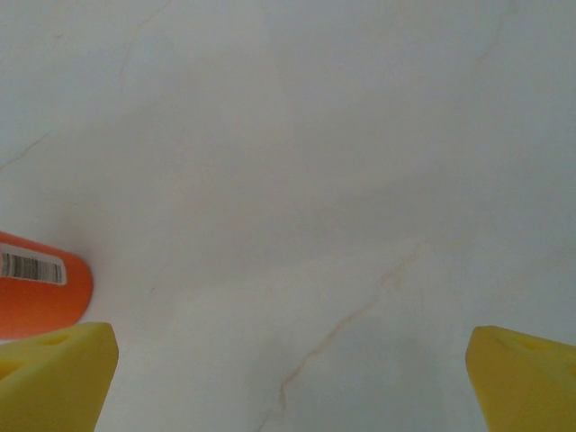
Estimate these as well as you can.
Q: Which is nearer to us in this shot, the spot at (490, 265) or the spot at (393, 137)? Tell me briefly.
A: The spot at (490, 265), by the look of it.
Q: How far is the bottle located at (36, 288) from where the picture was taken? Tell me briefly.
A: Roughly 17.4 cm from the viewpoint.
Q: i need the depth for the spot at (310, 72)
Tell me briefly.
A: Around 23.5 cm.
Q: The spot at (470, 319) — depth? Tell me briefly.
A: Depth: 16.9 cm.
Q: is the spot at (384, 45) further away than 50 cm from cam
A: Nope.
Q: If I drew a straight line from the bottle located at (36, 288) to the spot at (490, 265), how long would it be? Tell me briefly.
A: It comes to 22.7 cm.
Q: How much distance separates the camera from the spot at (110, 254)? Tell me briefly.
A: Close to 21.7 cm.
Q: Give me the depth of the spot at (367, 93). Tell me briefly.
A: About 22.2 cm from the camera.
